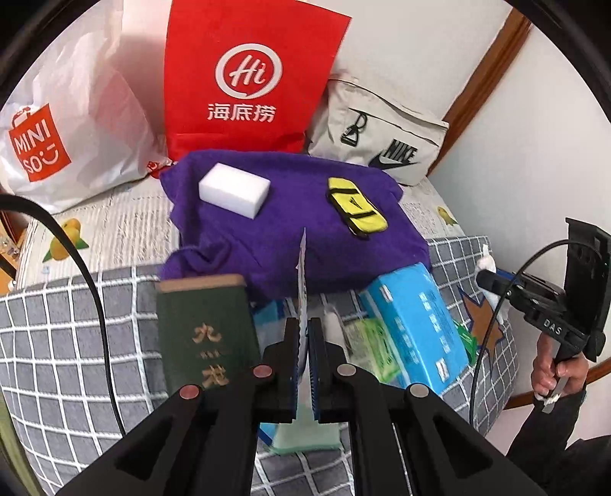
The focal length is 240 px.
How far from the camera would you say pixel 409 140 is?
38.1 centimetres

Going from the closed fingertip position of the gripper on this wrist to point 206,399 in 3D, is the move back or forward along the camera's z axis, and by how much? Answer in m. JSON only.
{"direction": "back", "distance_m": 0.069}

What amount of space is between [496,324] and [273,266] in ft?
1.550

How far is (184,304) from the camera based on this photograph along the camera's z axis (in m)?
0.163

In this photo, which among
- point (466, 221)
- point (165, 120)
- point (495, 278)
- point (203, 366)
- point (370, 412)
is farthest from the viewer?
point (466, 221)

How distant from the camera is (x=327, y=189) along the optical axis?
0.336 metres

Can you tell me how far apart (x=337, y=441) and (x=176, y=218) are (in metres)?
0.285

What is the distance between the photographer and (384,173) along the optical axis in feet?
1.316

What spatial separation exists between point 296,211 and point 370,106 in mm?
232

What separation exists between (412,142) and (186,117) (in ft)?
1.344

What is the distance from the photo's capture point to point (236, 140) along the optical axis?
1.019 feet

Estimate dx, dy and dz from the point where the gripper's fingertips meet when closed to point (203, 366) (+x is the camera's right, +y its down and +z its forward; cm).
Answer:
(-6.9, 3.8, 1.6)

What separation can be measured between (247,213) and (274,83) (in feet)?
0.609

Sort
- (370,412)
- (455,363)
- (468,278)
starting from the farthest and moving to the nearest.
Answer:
(468,278) > (455,363) > (370,412)

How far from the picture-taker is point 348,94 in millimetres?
309

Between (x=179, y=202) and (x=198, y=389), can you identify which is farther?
(x=179, y=202)

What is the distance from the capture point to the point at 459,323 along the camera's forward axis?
32.6 centimetres

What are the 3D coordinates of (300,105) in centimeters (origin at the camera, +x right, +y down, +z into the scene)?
(-0.1, -23.3, 28.5)

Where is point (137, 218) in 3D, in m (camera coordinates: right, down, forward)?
(-0.213, -0.061, 0.247)

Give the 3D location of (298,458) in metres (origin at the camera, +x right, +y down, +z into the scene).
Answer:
(-0.003, 0.187, 0.171)

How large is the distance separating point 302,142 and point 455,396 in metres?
0.471

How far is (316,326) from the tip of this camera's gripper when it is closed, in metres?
0.024

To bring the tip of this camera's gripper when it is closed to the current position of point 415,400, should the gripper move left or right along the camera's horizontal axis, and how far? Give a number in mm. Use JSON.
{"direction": "right", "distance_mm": 34}

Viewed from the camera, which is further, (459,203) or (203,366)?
(459,203)

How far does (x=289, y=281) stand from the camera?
0.766 feet

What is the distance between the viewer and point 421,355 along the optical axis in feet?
0.699

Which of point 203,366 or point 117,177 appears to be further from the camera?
point 117,177
